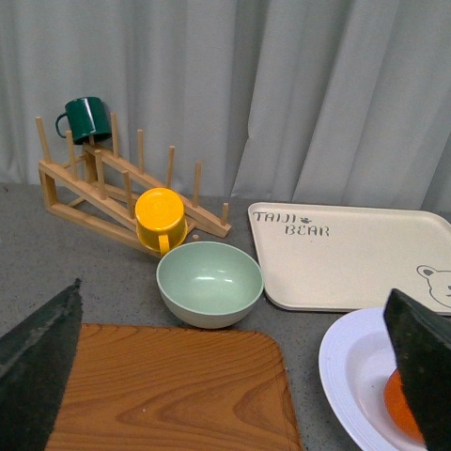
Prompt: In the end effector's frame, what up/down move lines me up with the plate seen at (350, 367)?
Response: Down 27.5 centimetres

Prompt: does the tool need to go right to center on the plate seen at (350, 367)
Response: Yes

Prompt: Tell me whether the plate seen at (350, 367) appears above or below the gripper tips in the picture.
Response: Below

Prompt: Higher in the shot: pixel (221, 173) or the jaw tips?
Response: Pixel (221, 173)

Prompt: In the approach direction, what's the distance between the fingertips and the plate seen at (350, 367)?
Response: Around 20.7 centimetres

